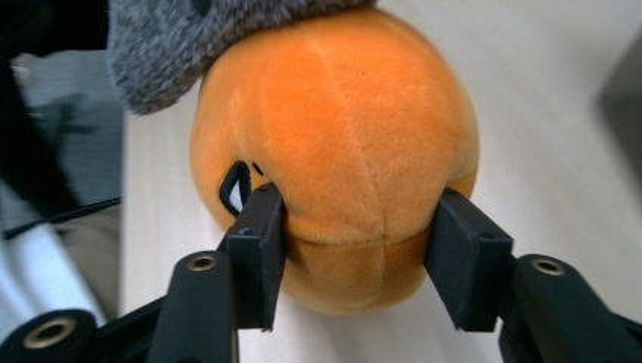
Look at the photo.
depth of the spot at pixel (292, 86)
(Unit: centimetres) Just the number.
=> 9.0
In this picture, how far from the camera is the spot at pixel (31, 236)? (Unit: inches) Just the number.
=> 11.5
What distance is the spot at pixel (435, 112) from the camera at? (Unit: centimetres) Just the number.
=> 8.5
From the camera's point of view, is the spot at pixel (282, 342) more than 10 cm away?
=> Yes.
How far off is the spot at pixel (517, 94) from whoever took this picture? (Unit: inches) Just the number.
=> 10.7
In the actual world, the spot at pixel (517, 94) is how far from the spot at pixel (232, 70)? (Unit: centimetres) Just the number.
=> 25.5
